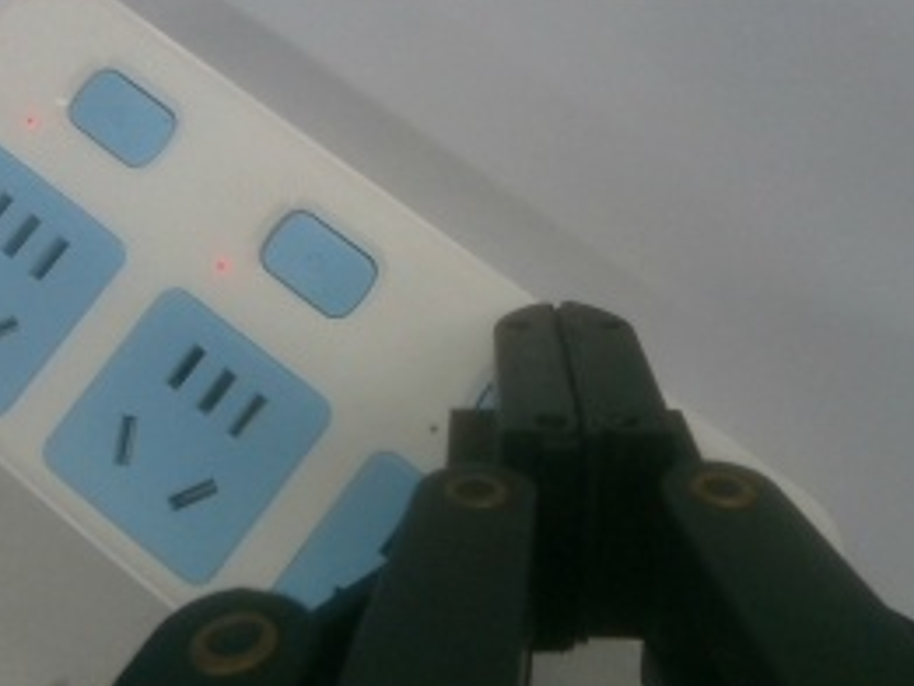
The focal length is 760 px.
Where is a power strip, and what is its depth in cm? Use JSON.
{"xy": [187, 323], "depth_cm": 11.9}
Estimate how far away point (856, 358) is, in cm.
14.2
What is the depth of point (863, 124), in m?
0.15
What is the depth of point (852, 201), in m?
0.15
